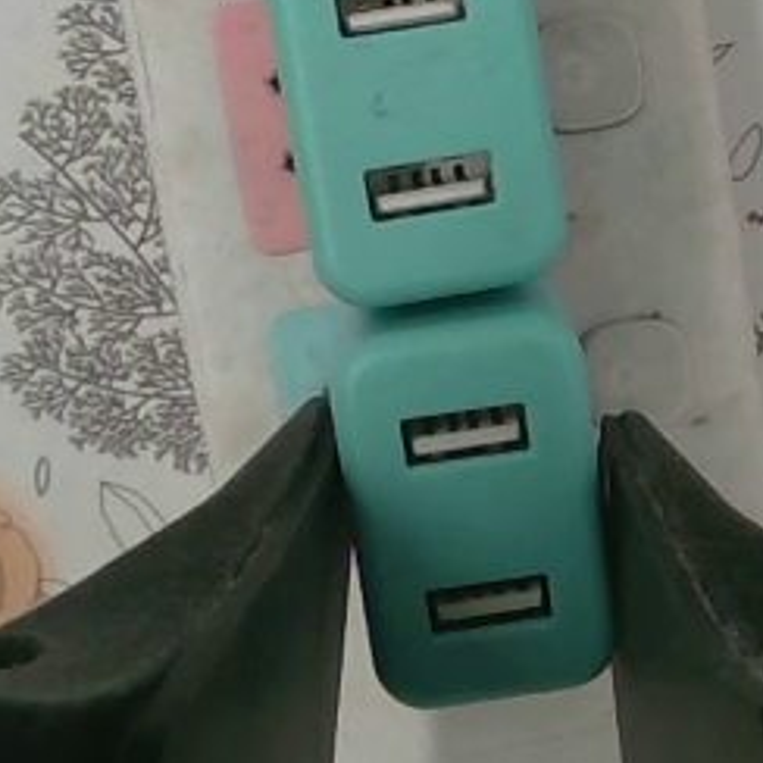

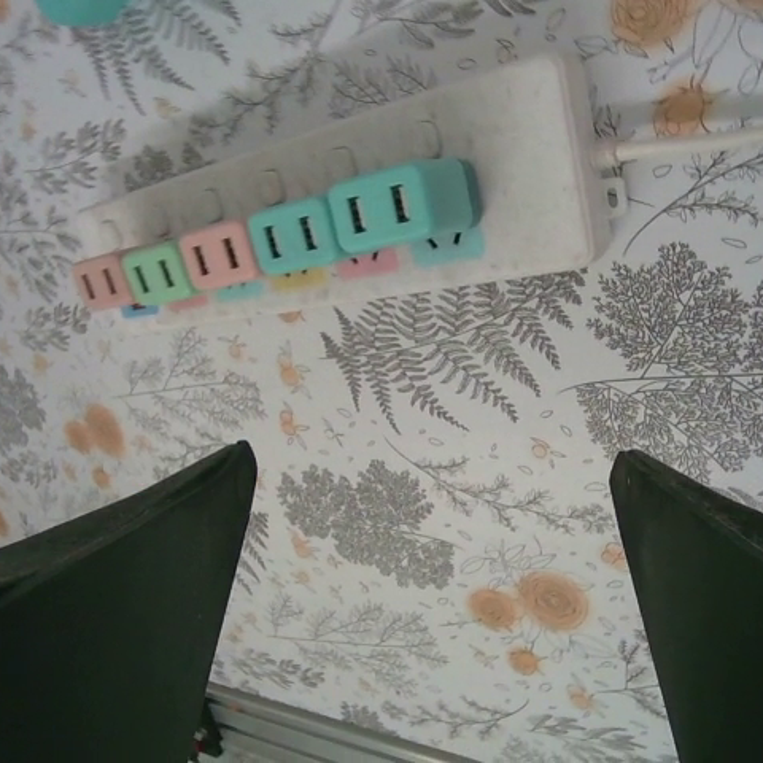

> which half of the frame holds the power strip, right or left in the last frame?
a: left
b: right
b
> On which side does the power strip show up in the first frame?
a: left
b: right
b
